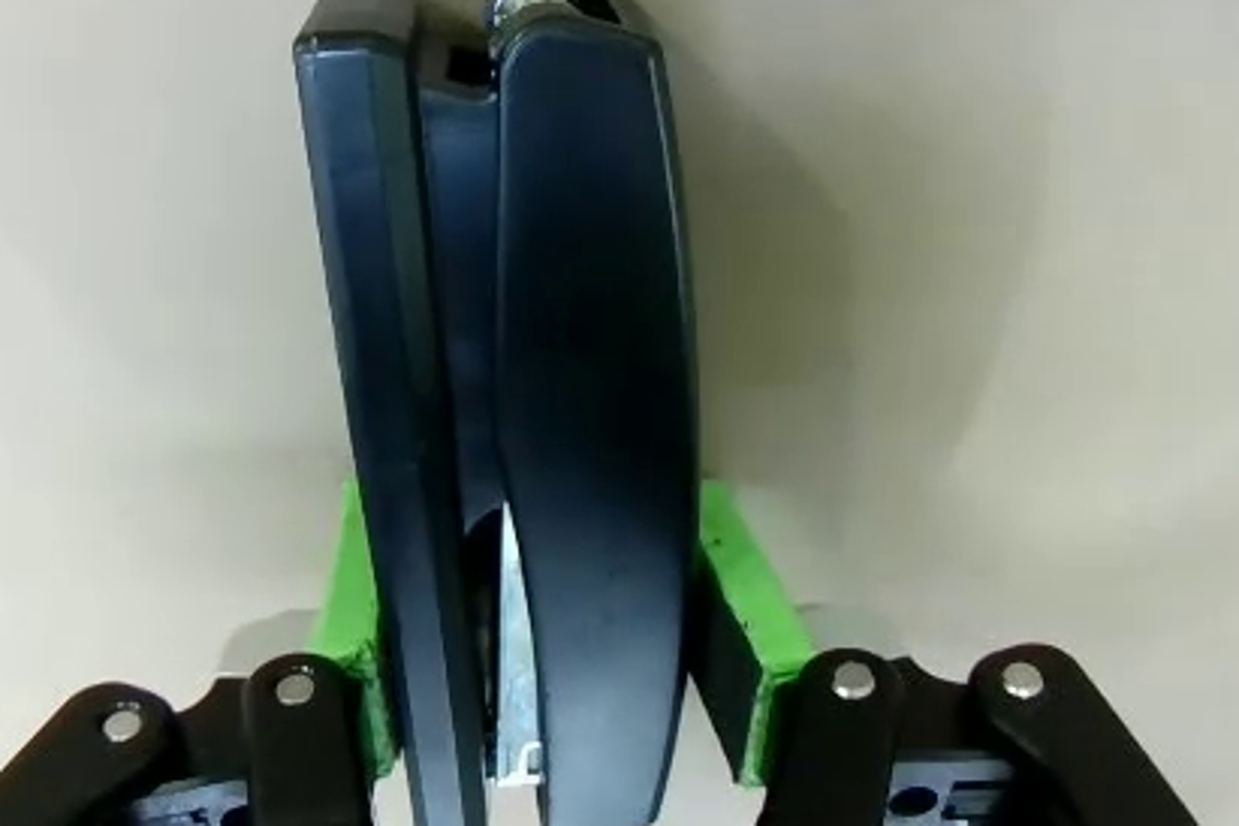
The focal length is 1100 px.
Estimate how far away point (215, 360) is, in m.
0.149
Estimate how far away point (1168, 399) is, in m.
0.128
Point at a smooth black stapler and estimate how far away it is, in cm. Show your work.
Position in the image: (544, 284)
Edges: (350, 430), (693, 381)
Apparent size = √((693 − 350)² + (430 − 381)²) = 346 px
True size ≈ 3.5 cm
Depth = focal length × true size / apparent size = 1100 × 3.5 / 346 = 11.1 cm
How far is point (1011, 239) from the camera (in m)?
0.123
